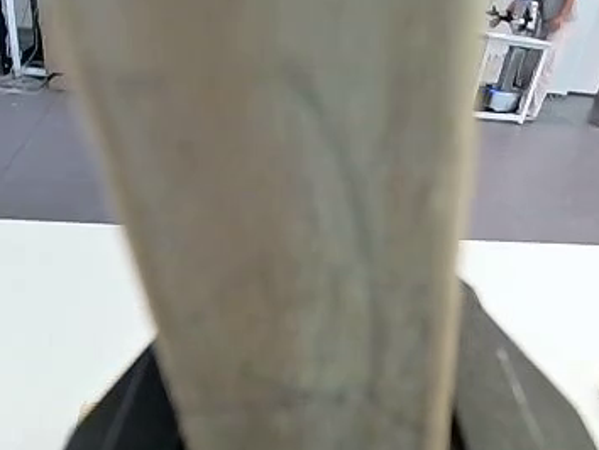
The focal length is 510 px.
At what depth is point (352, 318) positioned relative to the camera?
0.173 ft

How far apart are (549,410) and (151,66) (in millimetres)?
56

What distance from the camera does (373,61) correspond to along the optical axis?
0.044 metres

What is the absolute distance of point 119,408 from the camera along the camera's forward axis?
0.059 m

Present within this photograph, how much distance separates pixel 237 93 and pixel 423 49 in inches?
0.63

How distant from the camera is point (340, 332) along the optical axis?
2.09 inches

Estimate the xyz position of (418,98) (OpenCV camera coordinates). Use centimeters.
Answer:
(1.0, -1.1, 4.5)

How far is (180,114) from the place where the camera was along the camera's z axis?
0.148 ft

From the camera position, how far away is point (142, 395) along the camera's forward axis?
0.060 m

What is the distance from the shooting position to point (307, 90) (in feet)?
0.146

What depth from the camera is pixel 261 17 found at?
42mm

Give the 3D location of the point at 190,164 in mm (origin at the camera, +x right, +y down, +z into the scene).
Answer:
(-10, -5, 47)

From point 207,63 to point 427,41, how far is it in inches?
0.72

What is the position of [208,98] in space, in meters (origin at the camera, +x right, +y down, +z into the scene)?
(-0.008, -0.011, 0.045)

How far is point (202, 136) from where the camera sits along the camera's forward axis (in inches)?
1.81
